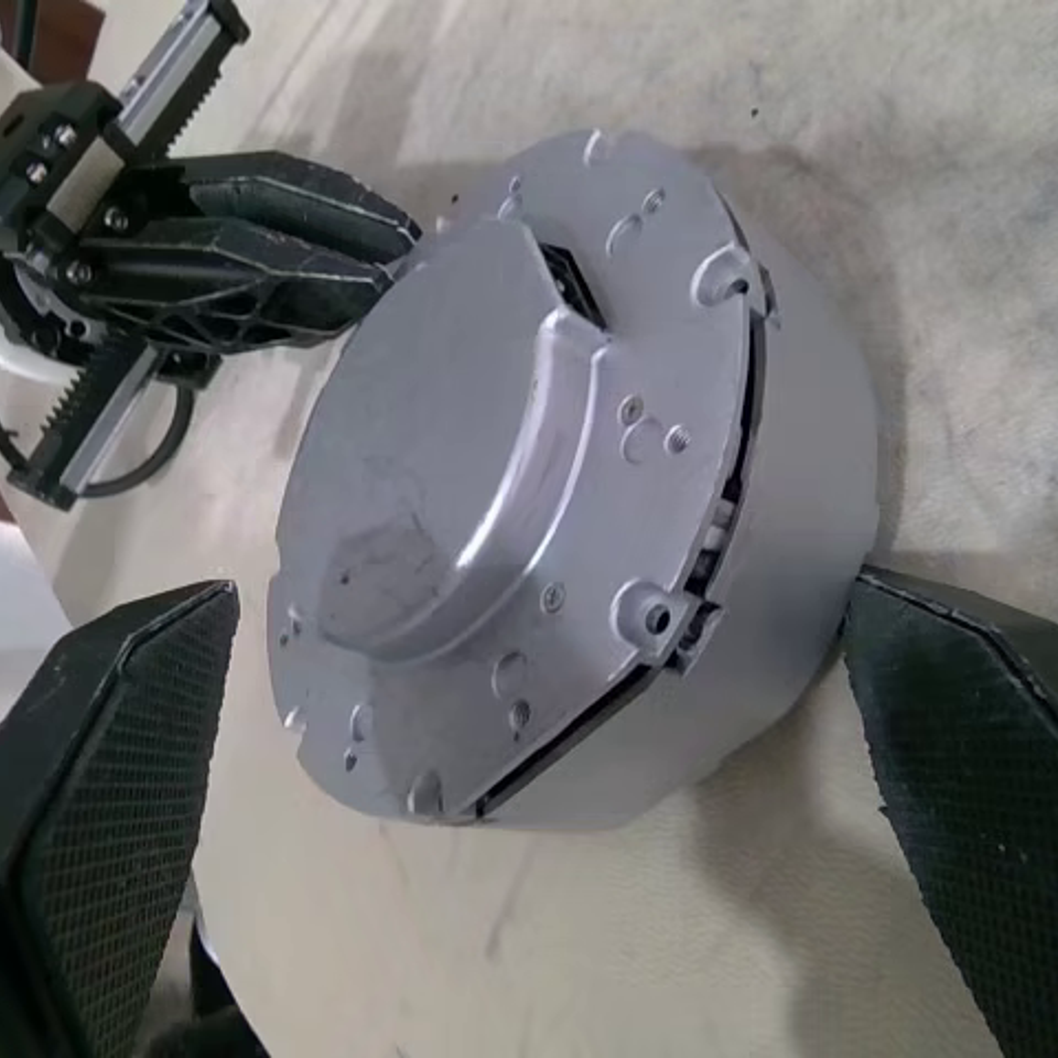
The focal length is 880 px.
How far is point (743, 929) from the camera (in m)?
0.10
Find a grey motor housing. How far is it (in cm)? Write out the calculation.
Position in the image: (578, 527)
Edges: (456, 822), (709, 183)
Span in pixels = √((709 − 456)² + (822 − 183)²) = 687 px
Actual span ≈ 7.4 cm
Depth = focal length × actual span ÷ span in pixels = 880 × 7.4 ÷ 687 = 9.5 cm
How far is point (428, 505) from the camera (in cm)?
10.2
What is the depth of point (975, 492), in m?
0.10
